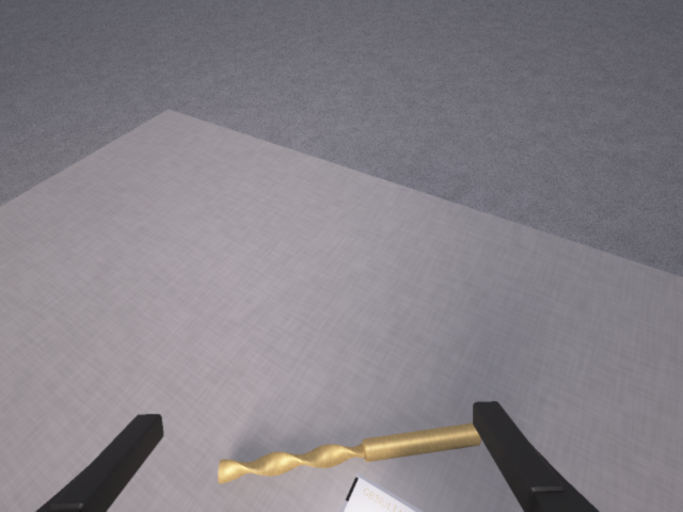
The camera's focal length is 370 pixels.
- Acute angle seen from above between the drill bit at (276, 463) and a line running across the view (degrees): 7
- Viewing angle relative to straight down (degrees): 41
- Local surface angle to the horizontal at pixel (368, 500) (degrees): 0
